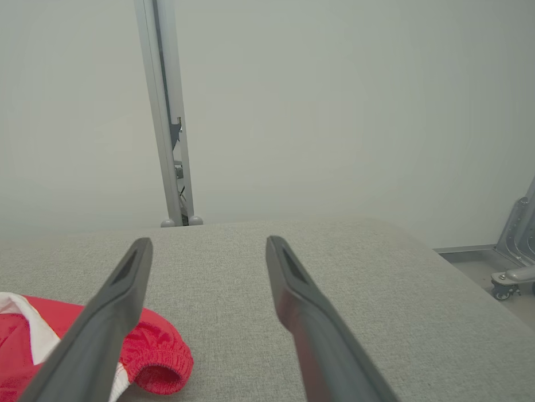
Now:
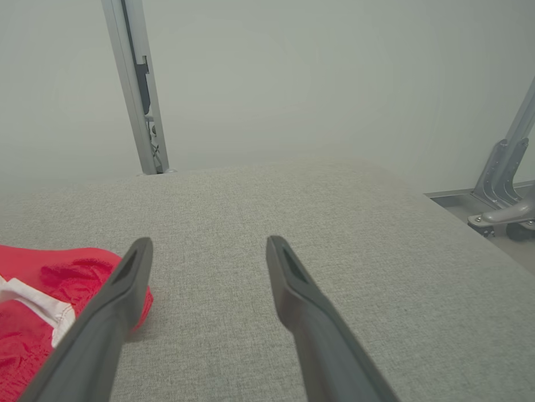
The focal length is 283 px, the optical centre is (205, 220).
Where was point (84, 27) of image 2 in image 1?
[127, 91]
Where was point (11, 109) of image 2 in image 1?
[55, 158]
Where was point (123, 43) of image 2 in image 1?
[160, 105]
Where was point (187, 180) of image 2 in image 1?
[216, 236]
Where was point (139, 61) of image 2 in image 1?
[174, 121]
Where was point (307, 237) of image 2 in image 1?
[332, 303]
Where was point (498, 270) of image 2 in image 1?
[518, 346]
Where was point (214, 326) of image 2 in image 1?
[247, 391]
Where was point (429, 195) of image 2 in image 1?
[451, 250]
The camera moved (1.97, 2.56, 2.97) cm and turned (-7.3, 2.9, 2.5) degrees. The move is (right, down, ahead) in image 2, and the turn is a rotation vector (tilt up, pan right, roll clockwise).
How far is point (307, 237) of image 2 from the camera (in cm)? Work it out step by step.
Same point in image 1: (332, 303)
Lens distortion: small
Corrected for the turn = (332, 303) rotated by (7.3, -2.9, -2.5) degrees = (315, 259)
Parallax in y = 259 - 237 = 22 px
Pixels from centre = 259 - 220 = 39 px
Depth = (focal length × move down - pixels from centre × move ahead) / parallax = (283 × 2.56 - 39 × 2.97) / 22 = (724.48 - 115.83) / 22 = 608.65 / 22 = 27.7 cm
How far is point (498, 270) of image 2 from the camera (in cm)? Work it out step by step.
Same point in image 1: (518, 346)
Lens distortion: too large to triangulate
Depth ≈ 23.0 cm
